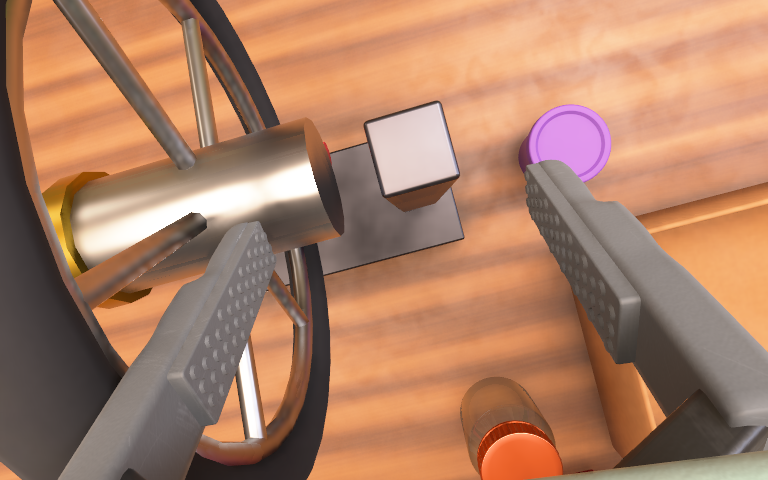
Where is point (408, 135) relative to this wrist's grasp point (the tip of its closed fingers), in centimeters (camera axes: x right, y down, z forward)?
(0.6, -3.1, 2.8)

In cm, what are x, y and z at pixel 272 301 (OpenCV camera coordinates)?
(-10.4, 5.7, 41.6)

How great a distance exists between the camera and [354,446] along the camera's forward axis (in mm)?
415

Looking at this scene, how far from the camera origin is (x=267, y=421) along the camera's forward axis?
420mm

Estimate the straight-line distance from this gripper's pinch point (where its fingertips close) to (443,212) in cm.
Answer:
23.9

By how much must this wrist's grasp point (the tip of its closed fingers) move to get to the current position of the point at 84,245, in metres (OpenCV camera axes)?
(-0.110, 0.010, 0.024)

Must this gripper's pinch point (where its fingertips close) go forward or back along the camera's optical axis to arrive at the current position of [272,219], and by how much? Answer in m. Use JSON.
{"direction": "forward", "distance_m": 0.022}

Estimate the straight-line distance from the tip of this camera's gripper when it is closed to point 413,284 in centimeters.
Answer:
27.6

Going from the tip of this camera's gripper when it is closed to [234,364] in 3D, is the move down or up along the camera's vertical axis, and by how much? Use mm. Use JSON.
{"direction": "down", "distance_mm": 36}

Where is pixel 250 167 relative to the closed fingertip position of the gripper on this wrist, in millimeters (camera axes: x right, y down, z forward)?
(-49, -18, 20)

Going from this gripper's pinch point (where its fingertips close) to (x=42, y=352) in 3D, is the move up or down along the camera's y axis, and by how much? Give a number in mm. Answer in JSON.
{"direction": "down", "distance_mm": 26}

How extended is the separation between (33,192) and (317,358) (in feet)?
0.543

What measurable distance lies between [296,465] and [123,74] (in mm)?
143

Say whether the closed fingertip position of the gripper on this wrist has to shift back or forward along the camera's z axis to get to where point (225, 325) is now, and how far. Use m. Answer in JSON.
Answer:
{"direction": "back", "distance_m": 0.031}

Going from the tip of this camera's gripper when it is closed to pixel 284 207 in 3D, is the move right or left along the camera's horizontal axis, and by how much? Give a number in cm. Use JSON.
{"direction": "left", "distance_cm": 3.7}

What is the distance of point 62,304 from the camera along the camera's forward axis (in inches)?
3.14

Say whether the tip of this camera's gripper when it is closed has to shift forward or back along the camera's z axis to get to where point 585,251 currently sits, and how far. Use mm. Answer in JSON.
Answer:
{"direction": "back", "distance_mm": 47}

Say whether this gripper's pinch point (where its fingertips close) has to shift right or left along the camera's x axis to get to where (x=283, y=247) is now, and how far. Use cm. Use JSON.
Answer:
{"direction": "left", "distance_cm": 4.1}

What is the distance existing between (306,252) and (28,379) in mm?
199

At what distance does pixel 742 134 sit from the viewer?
379 millimetres
